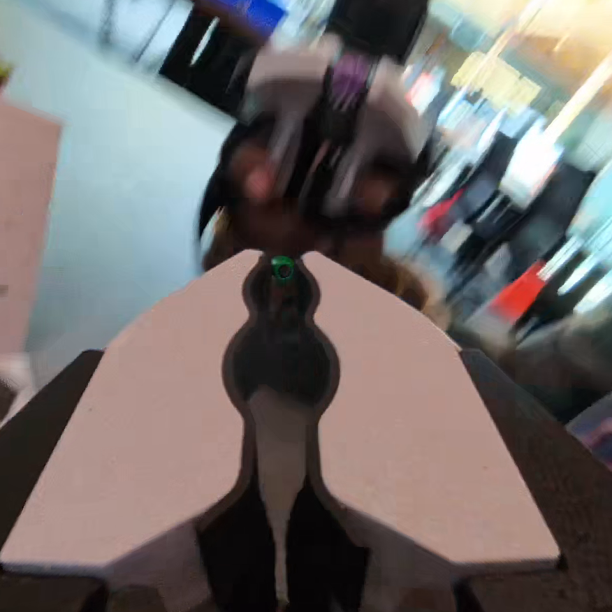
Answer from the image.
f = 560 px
What's the range from the camera to the spot at (292, 341)? [inches] 12.1
how far between the spot at (292, 341) and the spot at (146, 188)
[inches] 7.5
Say the depth of the spot at (543, 506). [inches] 2.8
does the camera sit more than 6 in from the spot at (495, 456)
Yes or no? no
